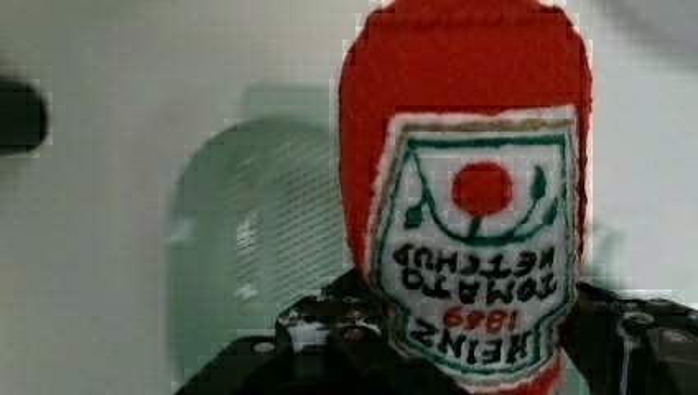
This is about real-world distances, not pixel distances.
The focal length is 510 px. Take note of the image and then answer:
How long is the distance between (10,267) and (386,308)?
0.371m

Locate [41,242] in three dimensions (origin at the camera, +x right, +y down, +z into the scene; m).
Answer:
(-0.238, 0.038, 0.385)

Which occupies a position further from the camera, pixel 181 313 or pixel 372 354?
pixel 181 313

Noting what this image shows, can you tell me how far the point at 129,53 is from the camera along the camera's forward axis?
1.286 feet

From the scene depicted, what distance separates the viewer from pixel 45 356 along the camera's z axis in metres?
0.377

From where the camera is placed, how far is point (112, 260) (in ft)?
1.265

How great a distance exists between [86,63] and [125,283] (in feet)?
0.563

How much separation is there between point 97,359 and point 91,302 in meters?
0.043

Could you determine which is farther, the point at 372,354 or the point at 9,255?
the point at 9,255

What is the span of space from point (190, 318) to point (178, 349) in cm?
2.4

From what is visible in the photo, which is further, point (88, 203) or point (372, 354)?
point (88, 203)

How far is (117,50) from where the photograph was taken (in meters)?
0.392

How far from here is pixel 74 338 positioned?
380 mm

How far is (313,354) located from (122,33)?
36.4 centimetres

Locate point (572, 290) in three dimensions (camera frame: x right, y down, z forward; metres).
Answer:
(0.054, 0.025, 0.127)

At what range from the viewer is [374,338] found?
10.9cm

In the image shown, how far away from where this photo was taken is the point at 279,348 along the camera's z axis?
103 mm

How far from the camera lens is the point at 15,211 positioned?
0.385 m

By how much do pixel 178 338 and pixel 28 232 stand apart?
5.46 inches

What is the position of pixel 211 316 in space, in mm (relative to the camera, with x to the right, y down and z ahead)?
(-110, 94, 385)

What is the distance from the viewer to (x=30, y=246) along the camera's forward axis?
0.384 metres
